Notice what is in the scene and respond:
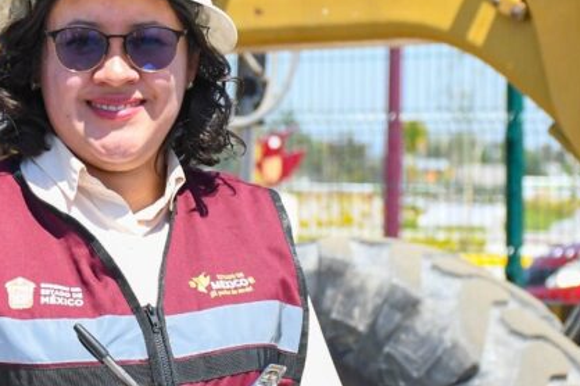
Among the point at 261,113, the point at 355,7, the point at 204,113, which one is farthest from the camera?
the point at 261,113

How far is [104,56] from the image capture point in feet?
7.67

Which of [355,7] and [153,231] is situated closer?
[153,231]

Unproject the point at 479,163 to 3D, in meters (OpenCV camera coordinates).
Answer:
(1.01, -0.16, 9.57)

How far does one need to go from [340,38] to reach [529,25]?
64cm

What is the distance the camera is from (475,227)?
9.82 metres

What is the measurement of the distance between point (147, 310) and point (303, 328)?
0.26m

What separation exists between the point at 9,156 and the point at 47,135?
0.08m

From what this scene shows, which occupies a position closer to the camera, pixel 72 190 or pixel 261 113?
pixel 72 190

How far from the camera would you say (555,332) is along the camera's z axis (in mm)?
4257

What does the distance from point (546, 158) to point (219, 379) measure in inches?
251

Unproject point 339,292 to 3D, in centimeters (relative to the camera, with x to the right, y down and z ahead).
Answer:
(12, 24, 435)

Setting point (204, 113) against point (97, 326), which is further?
point (204, 113)

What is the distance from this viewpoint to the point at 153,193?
2.44m

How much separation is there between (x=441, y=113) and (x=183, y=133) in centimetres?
693

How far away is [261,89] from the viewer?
6262 millimetres

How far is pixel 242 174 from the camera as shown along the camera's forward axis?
6312mm

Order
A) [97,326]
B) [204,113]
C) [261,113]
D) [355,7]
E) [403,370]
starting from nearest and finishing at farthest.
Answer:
[97,326] < [204,113] < [403,370] < [355,7] < [261,113]

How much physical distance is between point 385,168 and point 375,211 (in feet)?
1.48

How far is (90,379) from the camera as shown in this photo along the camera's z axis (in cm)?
218

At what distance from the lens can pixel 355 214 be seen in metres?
10.8

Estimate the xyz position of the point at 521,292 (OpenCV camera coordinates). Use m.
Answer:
(0.56, 0.24, 4.36)

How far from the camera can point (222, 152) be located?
2636 mm
